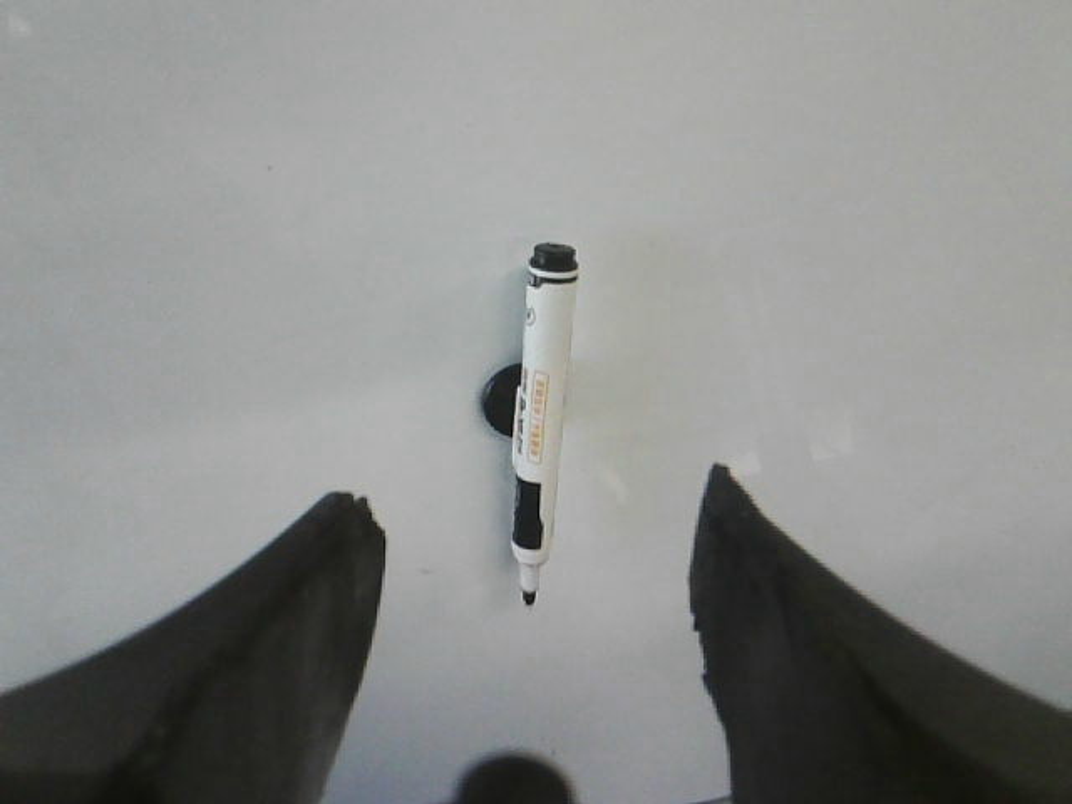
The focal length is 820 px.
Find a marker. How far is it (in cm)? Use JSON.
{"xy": [553, 267], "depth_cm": 24.5}
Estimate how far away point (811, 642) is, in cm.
8.4
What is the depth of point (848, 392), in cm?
30.7
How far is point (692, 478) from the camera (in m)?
0.316
